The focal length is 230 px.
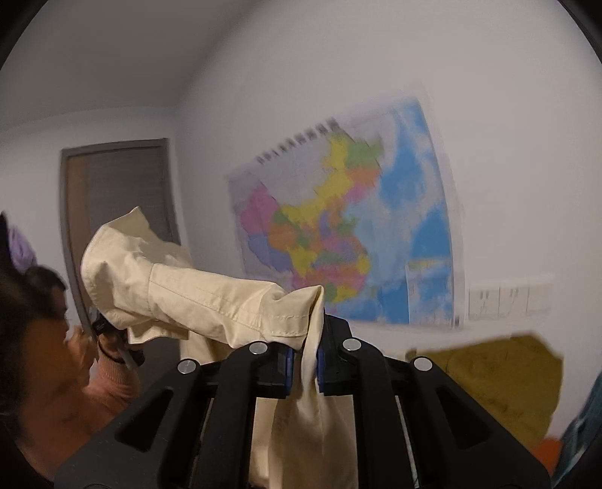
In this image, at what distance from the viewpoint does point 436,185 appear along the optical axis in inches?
18.29

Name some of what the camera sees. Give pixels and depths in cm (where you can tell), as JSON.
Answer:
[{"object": "mustard-coloured cloth", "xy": [500, 384]}, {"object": "colourful map", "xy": [342, 230], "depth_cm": 67.6}, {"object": "grey-brown door", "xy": [120, 211], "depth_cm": 125.1}]

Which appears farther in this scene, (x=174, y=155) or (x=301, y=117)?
(x=174, y=155)

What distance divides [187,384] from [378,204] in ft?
1.966

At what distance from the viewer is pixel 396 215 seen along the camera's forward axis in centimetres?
55.4

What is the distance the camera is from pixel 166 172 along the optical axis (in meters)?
1.484

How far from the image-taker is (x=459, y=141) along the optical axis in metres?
0.397

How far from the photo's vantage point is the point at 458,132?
0.392 meters

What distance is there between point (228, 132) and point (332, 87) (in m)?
0.611

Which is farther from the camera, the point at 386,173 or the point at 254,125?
the point at 254,125

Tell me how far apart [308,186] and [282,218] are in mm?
170

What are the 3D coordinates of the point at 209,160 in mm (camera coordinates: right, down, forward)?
(-518, -490, 1167)

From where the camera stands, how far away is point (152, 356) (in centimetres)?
128.8

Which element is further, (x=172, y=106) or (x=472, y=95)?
(x=172, y=106)

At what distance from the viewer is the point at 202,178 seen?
1.246 metres

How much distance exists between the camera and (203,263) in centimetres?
143.9

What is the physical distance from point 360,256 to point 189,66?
1.681m

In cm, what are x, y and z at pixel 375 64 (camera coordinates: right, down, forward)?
(21.0, -51.3, 47.6)
